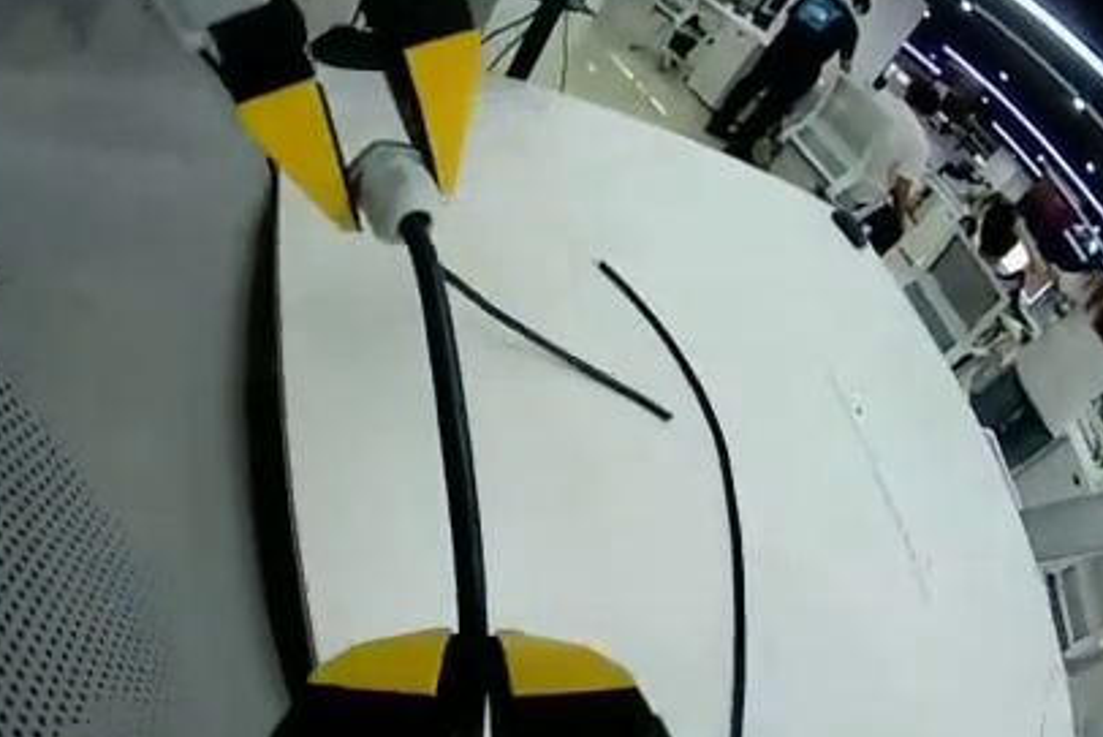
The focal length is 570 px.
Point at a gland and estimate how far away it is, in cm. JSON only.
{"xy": [395, 199], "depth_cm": 14.1}
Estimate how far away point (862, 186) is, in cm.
235.1
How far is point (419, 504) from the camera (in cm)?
29.2
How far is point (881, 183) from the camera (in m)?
2.339
